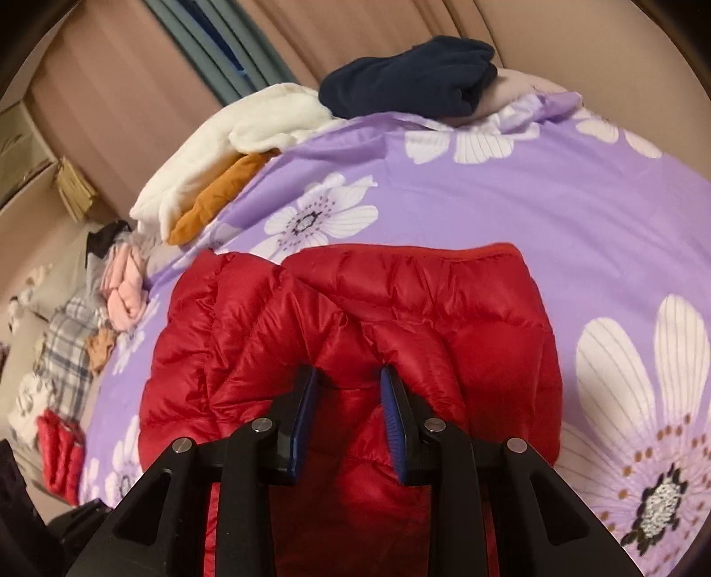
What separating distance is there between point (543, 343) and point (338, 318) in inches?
3.67

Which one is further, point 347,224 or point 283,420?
point 347,224

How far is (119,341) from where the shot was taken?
0.587 metres

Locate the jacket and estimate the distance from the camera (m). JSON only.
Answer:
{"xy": [400, 311], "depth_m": 0.130}

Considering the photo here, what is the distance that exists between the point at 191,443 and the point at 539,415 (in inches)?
5.00

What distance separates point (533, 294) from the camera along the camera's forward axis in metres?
0.114

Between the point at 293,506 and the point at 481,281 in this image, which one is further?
the point at 481,281

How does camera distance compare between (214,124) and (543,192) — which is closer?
(543,192)

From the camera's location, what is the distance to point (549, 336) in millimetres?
105

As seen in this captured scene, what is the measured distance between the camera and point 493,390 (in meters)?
0.099

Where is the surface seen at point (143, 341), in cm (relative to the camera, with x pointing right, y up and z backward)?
(-44.6, -7.6, -46.0)

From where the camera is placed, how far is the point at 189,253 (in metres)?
0.503

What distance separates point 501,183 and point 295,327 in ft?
0.720

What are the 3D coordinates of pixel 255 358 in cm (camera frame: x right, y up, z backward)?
(-4.6, -2.4, -12.0)

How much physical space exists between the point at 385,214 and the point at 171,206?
45.5cm

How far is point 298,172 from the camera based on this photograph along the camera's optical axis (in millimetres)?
399

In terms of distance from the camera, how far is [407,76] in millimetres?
286

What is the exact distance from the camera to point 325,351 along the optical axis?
4.70 inches
